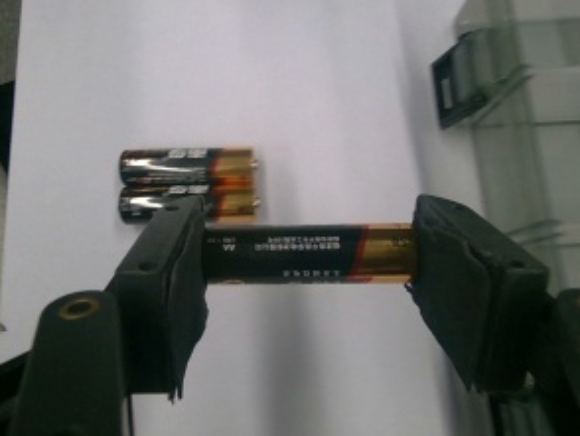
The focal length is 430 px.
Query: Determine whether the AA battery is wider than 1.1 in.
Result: No
